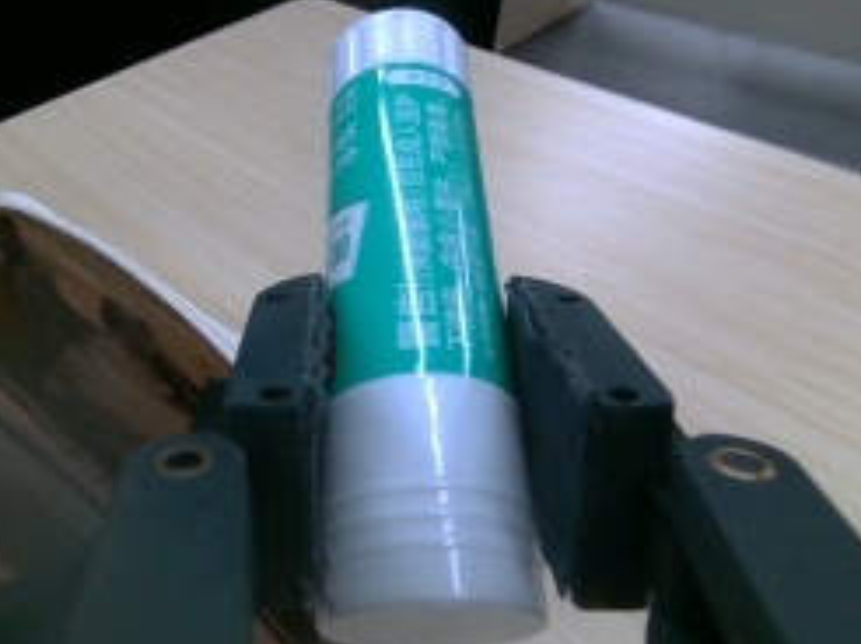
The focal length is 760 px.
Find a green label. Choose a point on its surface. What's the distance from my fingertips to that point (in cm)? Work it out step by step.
Where the fingertips would meet: pixel (408, 337), depth ≈ 11.2 cm
Green label: pixel (414, 278), depth ≈ 9.7 cm
Ahead = object depth - fingertip depth = 9.7 - 11.2 = -1.5 cm
Right of the fingertips ≈ 0.0 cm
Down from the fingertips ≈ -0.8 cm
Straight-line distance = √(ahead² + right² + down²) = √((-1.5)² + 0.0² + (-0.8)²) = 1.7 cm
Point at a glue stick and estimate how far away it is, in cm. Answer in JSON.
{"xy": [435, 582], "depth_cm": 7.6}
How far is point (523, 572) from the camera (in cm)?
7.9
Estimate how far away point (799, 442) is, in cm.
30.6
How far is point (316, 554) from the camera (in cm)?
8.0
